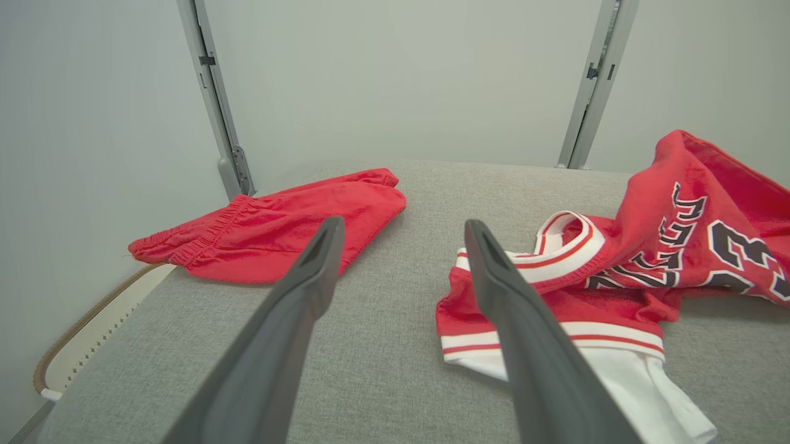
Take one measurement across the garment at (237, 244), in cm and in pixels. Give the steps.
Actual size ≈ 27.6 cm
Edges: (146, 262), (398, 213)
Size in pixels = √((398 − 146)² + (262 − 213)²) = 257 px
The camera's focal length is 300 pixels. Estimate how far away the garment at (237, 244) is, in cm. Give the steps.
Distance from the camera = focal length × actual size / size in pixels = 300 × 27.6 / 257 = 32.2 cm
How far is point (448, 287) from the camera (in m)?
0.264
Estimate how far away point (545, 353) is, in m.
0.066
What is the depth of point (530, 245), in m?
0.307
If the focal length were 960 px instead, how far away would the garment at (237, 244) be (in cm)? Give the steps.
Distance from the camera = focal length × actual size / size in pixels = 960 × 27.6 / 257 = 103.1 cm
